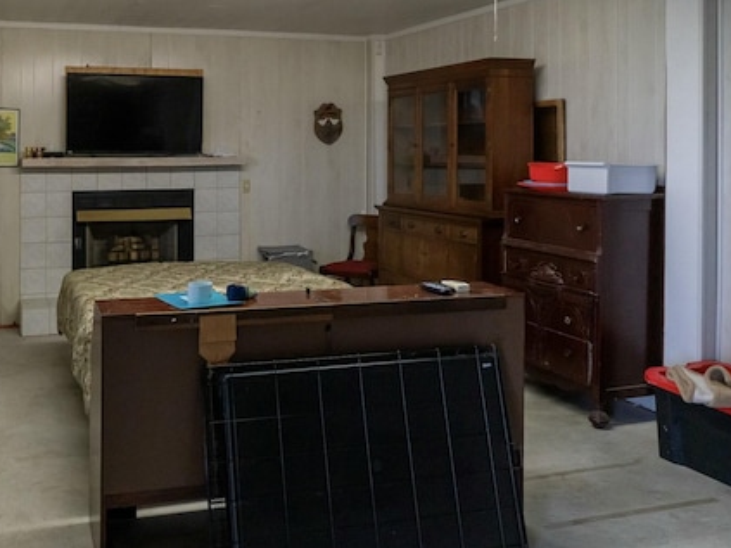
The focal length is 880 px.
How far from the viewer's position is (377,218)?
7.20 metres

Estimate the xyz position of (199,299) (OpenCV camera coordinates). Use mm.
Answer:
(-522, 82, 2771)

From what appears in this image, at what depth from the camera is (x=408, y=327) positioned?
2941mm

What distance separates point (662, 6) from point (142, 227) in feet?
14.1

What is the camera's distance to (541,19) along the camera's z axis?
547cm

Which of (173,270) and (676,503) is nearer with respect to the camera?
(676,503)

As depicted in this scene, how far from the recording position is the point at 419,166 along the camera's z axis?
6.21m

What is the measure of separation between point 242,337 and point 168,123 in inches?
179

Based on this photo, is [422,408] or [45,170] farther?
[45,170]

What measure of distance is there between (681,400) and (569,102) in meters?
2.12

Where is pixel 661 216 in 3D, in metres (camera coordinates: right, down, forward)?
(1.50, -0.29, 4.52)

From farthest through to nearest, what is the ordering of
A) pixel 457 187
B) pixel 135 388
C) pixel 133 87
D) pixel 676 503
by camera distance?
pixel 133 87
pixel 457 187
pixel 676 503
pixel 135 388

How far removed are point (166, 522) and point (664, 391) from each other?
2197 millimetres

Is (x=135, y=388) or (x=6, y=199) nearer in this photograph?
(x=135, y=388)

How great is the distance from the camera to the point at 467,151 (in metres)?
5.61

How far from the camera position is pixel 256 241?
7392 millimetres

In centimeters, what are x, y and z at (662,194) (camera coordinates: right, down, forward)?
(150, -40, 450)

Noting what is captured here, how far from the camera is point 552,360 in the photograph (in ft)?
15.4

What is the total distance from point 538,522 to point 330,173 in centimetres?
477

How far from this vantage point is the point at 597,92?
503 centimetres

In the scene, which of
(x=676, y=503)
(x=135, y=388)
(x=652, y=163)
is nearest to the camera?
(x=135, y=388)

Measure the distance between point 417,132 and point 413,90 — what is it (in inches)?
11.5

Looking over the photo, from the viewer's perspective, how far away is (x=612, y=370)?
4.47 meters
